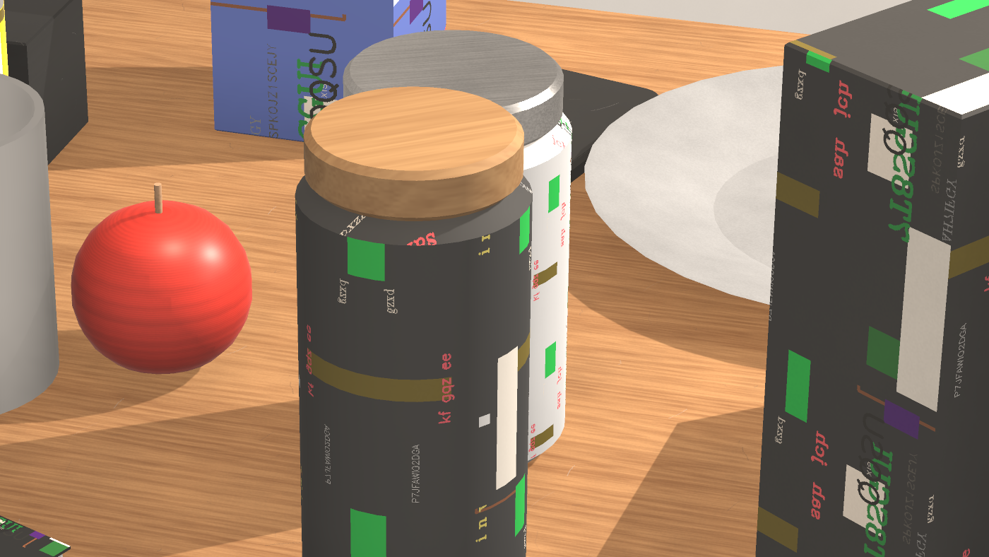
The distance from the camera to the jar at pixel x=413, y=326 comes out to 33.7 inches.
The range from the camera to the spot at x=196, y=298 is 40.4 inches.
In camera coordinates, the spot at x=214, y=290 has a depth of 40.5 inches.
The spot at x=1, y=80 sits 41.0 inches from the camera.
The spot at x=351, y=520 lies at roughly 35.0 inches from the camera.
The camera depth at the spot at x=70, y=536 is 37.9 inches.
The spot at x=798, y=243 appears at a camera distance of 31.0 inches.
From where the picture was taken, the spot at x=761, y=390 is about 41.4 inches away.
